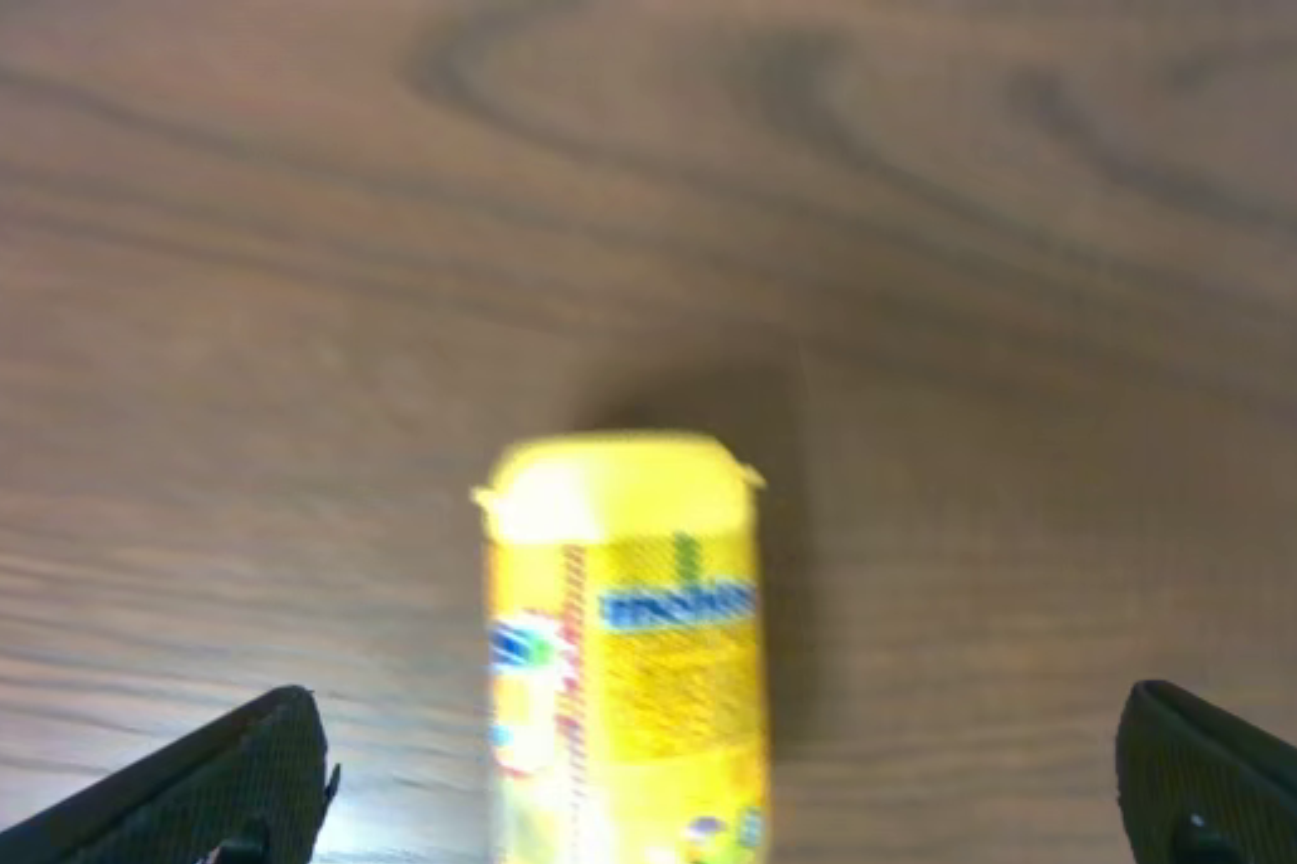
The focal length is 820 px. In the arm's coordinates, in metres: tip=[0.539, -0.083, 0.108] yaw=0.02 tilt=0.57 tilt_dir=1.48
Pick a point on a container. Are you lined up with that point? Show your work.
Container: pixel (623, 570)
Where the gripper would land: (685, 679)
Gap right in the picture ≈ -0.012 m
Gap up in the picture ≈ 0.020 m
Picture right, in the arm's axes = (cos(yaw), sin(yaw)) = (cos(0.02), sin(0.02)) = (1.000, 0.020)
Picture up, in the arm's axes = (-sin(yaw), cos(yaw)) = (-0.020, 1.000)
Move = gap right × picture right + gap up × picture up = -0.012 × (1.000, 0.020) + 0.020 × (-0.020, 1.000) = (-0.012, 0.020) m
New position = tip + move = (0.539, -0.083) + (-0.012, 0.020) = (0.527, -0.063) m
Distance to move = √((-0.012)² + 0.020²) = 0.023 m
Lined up (within 0.02 m)? 0.023 ≥ 0.02, so no
